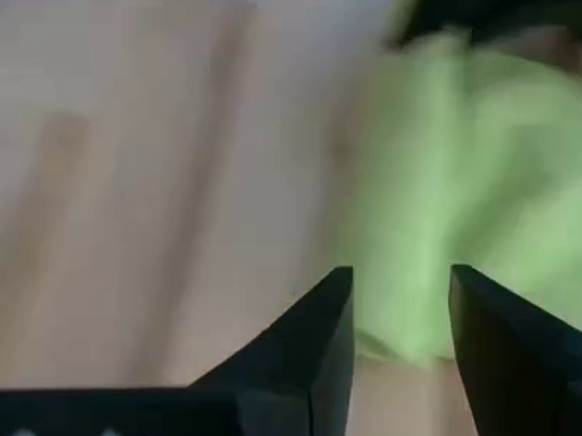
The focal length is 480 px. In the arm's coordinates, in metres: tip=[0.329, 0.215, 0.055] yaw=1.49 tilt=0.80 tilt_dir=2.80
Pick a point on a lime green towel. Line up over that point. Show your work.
Lime green towel: at (480, 180)
Spot straight below the gripper: (337, 328)
Gap right in the image ≈ 0.057 m
Gap up in the image ≈ 0.061 m
Image right, in the arm's axes = (cos(yaw), sin(yaw)) = (cos(1.49), sin(1.49)) = (0.081, 0.997)
Image up, in the arm's axes = (-sin(yaw), cos(yaw)) = (-0.997, 0.081)
Move = gap right × image right + gap up × image up = 0.057 × (0.081, 0.997) + 0.061 × (-0.997, 0.081) = (-0.056, 0.062) m
New position = tip + move = (0.329, 0.215) + (-0.056, 0.062) = (0.273, 0.277) m
Distance to move = √((-0.056)² + 0.062²) = 0.084 m
Lined up to begin with (within 0.02 m)? 0.084 ≥ 0.02, so no
